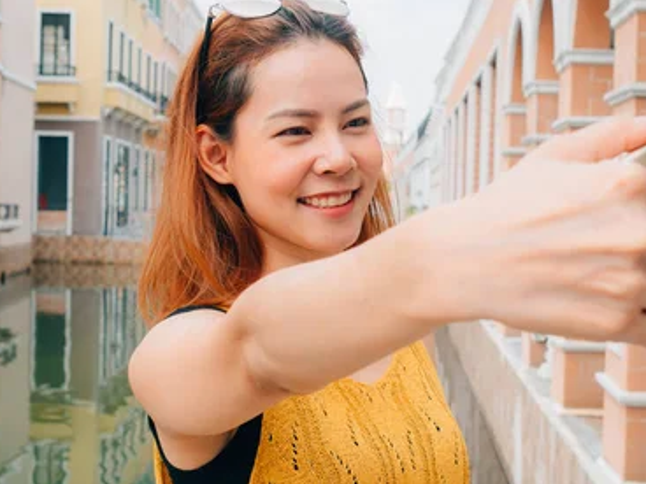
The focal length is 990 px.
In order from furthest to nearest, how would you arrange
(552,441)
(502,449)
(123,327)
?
1. (123,327)
2. (502,449)
3. (552,441)

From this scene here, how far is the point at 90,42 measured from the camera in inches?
1009

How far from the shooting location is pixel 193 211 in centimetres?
149

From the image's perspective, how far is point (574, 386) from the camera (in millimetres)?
6080

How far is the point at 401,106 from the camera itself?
210 feet

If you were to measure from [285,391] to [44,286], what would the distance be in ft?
62.0

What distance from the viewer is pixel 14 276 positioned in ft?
67.5

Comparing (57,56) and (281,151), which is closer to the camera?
(281,151)

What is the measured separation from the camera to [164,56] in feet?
117

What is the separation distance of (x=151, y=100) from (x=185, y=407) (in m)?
31.7

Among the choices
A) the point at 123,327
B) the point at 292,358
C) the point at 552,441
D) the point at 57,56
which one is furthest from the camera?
the point at 57,56

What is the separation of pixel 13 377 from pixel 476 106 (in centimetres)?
791

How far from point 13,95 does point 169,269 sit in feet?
67.7

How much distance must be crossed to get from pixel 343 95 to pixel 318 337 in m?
0.59

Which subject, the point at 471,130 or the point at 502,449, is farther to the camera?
the point at 471,130

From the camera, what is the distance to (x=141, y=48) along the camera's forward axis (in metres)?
30.9

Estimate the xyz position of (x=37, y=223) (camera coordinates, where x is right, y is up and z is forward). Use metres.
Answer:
(-7.23, 0.47, 25.53)

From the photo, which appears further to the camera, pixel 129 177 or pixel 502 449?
pixel 129 177

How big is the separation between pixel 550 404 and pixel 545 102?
2.62 metres

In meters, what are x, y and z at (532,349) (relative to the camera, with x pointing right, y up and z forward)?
(1.64, -0.84, 7.72)

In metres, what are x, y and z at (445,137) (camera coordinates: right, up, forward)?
(2.77, 2.37, 22.46)

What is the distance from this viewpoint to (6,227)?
1913cm

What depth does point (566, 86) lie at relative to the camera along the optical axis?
20.5 feet
